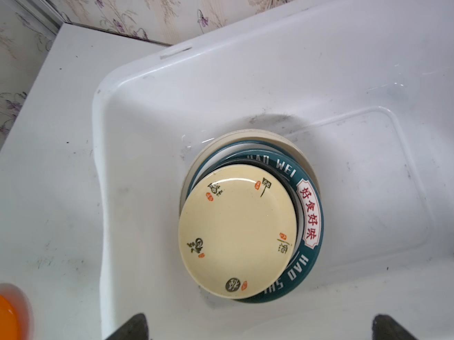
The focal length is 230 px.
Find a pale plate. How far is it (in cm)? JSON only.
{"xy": [245, 134], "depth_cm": 32.3}
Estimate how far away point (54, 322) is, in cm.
38.1
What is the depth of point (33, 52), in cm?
52.8
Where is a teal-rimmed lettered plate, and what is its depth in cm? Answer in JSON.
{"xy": [311, 218], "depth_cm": 27.5}
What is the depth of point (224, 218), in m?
0.31
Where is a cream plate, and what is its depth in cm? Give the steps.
Position in the image: (236, 236)
Endpoints: (180, 219), (294, 243)
Apparent size = √((294 - 180)² + (243 - 219)²) = 116 px
Real size ≈ 15.1 cm
Distance from the camera = focal length × real size / apparent size = 230 × 15.1 / 116 = 29.9 cm
